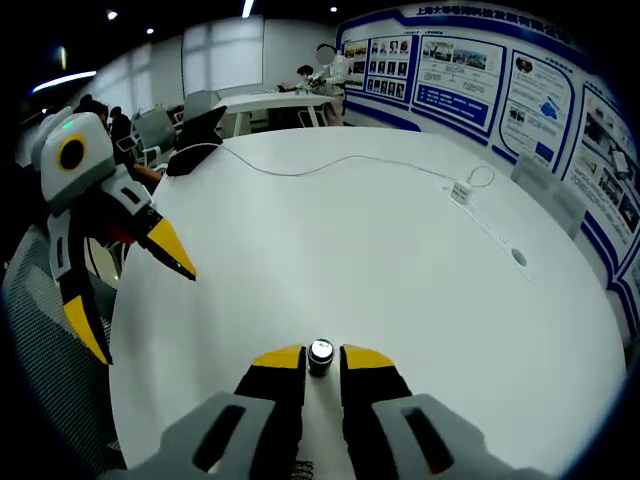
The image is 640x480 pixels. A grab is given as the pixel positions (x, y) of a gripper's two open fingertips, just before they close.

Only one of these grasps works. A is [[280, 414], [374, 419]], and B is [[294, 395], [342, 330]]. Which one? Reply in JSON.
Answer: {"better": "B", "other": "misses"}

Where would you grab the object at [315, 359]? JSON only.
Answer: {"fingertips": [[293, 356], [347, 366]]}

